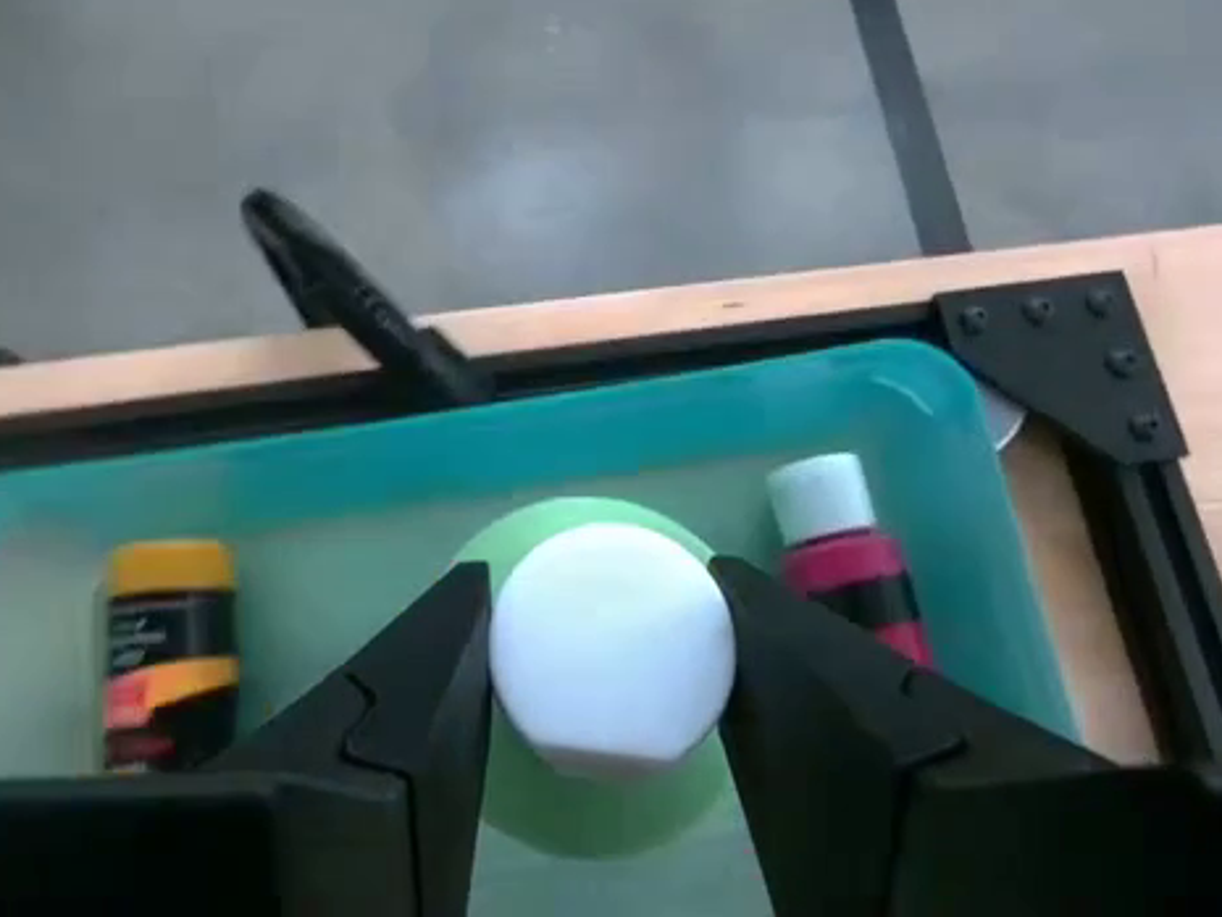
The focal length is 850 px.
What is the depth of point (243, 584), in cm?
25.8
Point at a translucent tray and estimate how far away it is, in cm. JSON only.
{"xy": [345, 508], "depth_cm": 26.3}
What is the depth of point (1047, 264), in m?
0.290
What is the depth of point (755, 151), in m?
1.288
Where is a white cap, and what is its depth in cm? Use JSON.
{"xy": [818, 487], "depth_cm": 23.4}
